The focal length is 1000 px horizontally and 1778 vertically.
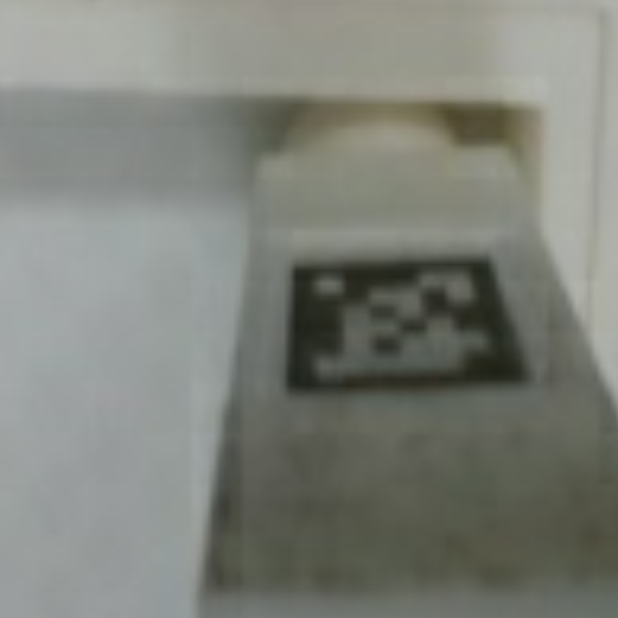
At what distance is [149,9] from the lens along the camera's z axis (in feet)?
0.40

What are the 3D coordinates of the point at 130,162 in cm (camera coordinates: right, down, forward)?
(-2.7, -1.3, 15.3)

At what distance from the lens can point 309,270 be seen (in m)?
0.09

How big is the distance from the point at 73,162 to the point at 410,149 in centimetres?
5.8

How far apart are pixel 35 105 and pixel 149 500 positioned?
0.129ft

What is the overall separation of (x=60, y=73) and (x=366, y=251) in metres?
0.05

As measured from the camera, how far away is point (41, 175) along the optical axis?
0.504ft

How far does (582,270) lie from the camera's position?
12.8 centimetres

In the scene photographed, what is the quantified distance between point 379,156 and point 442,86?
1.2 centimetres

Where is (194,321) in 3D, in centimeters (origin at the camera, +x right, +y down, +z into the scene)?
(-1.8, 0.1, 15.7)

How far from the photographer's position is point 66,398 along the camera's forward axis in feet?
0.53

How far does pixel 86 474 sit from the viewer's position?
0.533 feet

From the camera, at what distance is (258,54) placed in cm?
12.3

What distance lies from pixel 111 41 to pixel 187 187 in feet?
0.11

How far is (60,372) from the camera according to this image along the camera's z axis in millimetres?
159

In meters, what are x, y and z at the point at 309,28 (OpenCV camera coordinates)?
(0.000, -0.019, 0.122)

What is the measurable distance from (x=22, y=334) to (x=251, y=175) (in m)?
0.04

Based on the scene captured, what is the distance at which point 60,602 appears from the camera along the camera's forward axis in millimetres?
166
